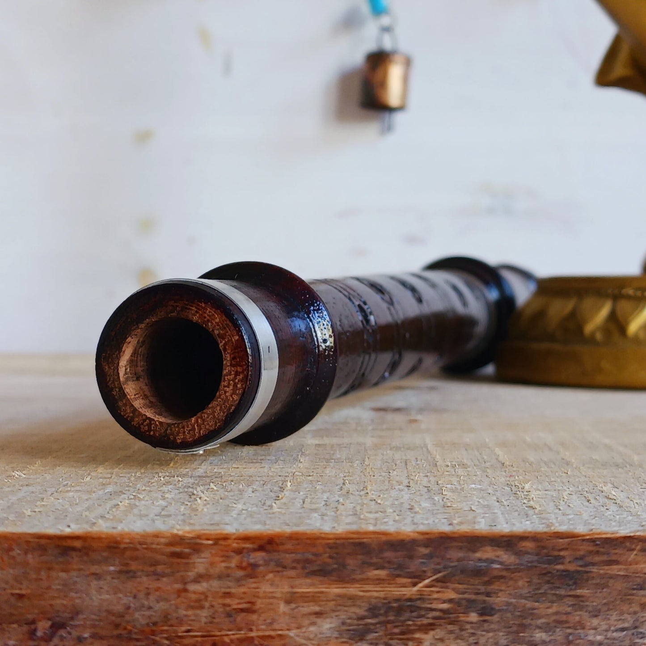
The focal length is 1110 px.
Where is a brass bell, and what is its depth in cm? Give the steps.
Position in the image: (384, 69)
Edge pixels: (383, 0), (386, 132)
Span in pixels = √((386 − 383)² + (132 − 0)²) = 132 px
Physical span ≈ 5.7 cm
Distance = focal length × physical span / span in pixels = 1110 × 5.7 / 132 = 47.9 cm
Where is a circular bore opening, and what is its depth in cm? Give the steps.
Position in the image: (172, 369)
Edge pixels: (136, 407), (208, 331)
Span in pixels = √((208 − 136)² + (407 − 331)²) = 105 px
Physical span ≈ 2.0 cm
Distance = focal length × physical span / span in pixels = 1110 × 2.0 / 105 = 21.1 cm
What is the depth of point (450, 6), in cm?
50.1
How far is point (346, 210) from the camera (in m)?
0.52
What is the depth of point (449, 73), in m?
0.51
